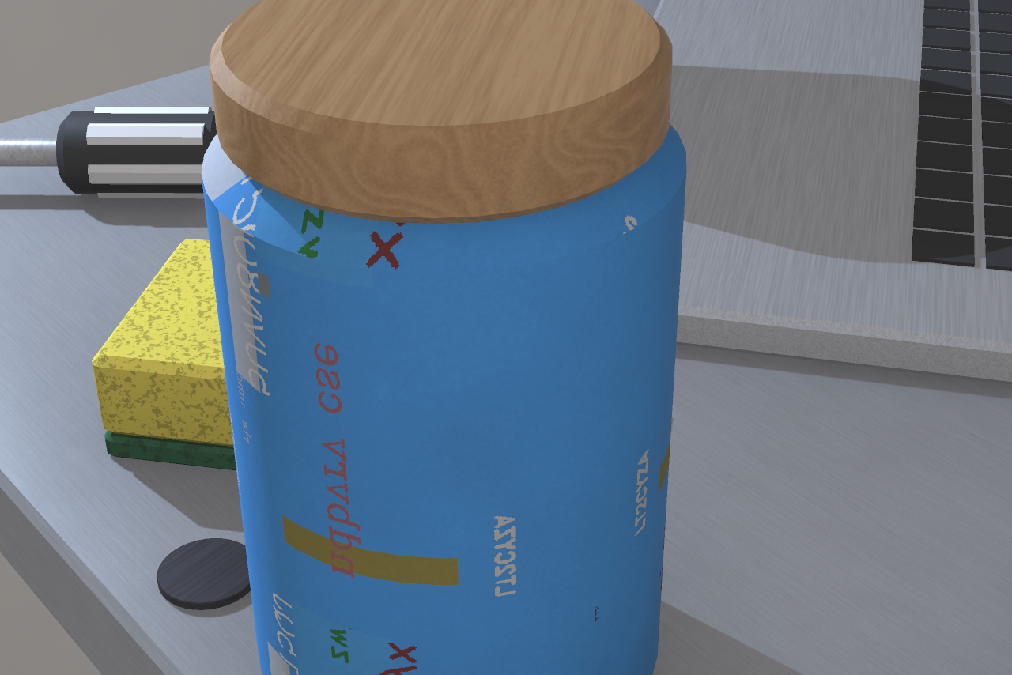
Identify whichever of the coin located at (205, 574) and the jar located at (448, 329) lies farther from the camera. coin
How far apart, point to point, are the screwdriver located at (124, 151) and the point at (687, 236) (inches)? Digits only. 6.5
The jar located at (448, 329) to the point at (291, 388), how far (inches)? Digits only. 1.2
